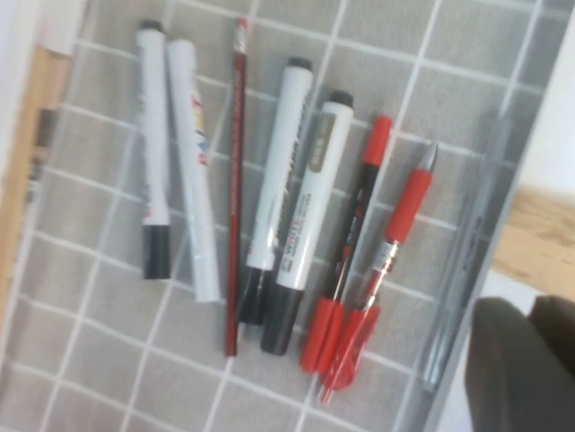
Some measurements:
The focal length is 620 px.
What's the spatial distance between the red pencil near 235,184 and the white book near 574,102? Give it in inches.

roughly 6.8 in

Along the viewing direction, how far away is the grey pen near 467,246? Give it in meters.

roughly 0.318 m

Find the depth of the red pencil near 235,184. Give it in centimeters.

roughly 34.0 cm

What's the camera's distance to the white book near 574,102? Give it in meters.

roughly 0.294 m

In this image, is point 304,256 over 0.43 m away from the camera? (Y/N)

N

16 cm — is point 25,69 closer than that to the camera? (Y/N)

N

